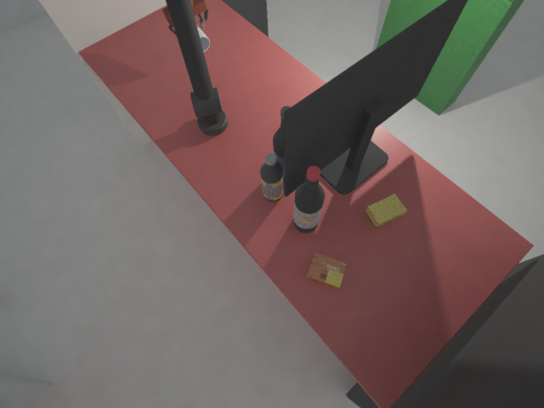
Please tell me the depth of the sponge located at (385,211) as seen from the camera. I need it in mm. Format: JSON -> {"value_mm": 937}
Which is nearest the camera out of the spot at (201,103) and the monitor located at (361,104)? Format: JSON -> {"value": "monitor located at (361,104)"}
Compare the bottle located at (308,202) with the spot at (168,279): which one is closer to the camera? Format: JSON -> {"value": "bottle located at (308,202)"}
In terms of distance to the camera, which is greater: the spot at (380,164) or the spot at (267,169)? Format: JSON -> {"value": "spot at (380,164)"}
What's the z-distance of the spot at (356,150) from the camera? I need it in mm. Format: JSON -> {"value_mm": 935}
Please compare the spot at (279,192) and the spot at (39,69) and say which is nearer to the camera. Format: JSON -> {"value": "spot at (279,192)"}
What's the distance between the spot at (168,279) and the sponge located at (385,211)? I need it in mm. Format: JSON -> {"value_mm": 1128}
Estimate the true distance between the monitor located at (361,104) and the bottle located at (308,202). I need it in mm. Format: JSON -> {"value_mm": 271}
